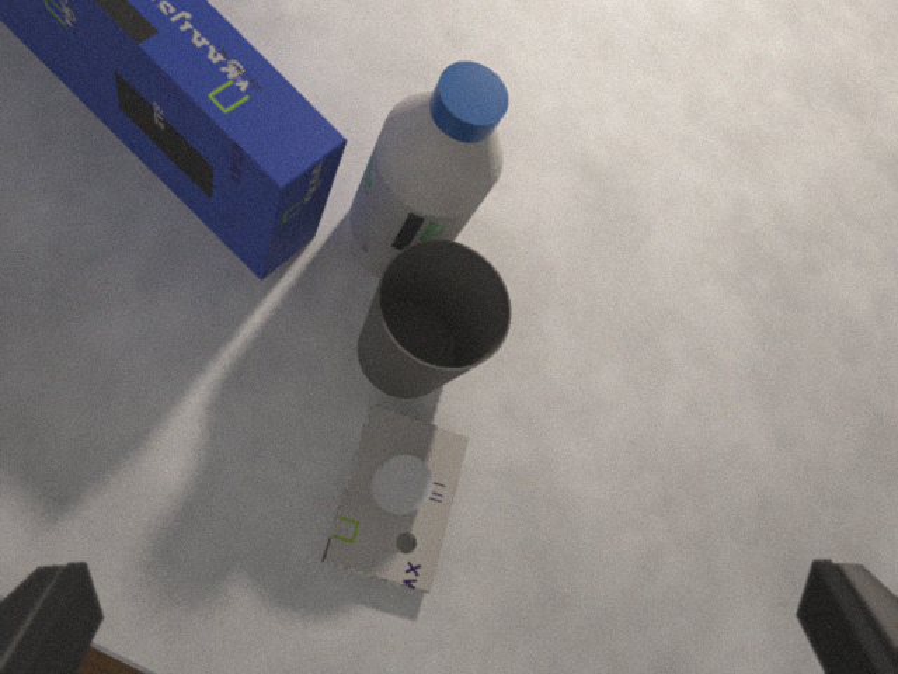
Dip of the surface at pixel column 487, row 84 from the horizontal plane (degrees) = 0
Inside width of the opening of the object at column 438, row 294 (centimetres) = 6
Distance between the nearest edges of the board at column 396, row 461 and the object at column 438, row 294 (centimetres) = 1
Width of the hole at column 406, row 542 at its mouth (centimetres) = 1
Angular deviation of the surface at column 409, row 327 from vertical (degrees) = 90
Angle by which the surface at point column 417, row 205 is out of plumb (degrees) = 0
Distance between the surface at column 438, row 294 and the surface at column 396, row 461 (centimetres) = 9
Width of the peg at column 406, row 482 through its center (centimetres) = 3
